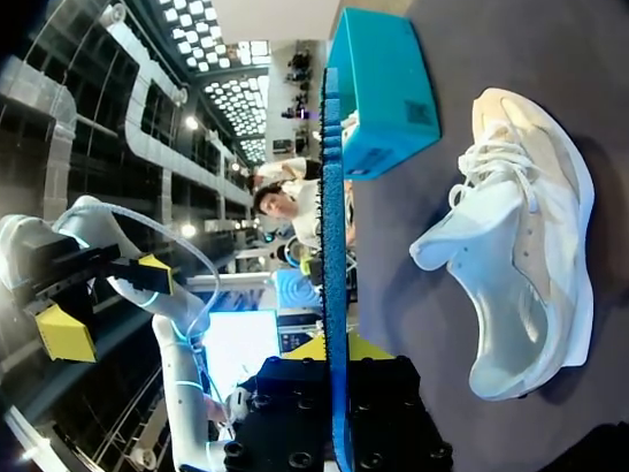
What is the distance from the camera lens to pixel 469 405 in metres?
0.251

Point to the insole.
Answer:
(334, 227)

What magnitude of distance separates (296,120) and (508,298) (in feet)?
24.597

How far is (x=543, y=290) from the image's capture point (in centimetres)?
9.7

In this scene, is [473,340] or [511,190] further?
[473,340]

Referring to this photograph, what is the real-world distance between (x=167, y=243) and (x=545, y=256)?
7765mm

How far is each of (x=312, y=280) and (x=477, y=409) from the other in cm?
254.6

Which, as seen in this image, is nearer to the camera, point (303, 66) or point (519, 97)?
point (519, 97)

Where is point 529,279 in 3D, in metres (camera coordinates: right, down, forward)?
(0.130, 0.025, 0.102)

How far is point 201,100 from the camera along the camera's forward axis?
678.1 centimetres

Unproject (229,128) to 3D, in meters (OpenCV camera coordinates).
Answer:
(-3.119, -3.842, 7.728)

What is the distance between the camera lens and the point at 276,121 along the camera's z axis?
271.73 inches

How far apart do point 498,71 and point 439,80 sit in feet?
0.441

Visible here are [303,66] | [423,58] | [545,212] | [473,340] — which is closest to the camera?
[545,212]

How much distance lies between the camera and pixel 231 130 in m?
7.779

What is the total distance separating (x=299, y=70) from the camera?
572.4 centimetres

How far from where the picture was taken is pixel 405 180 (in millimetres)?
476

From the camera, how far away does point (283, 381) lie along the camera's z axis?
0.214 ft
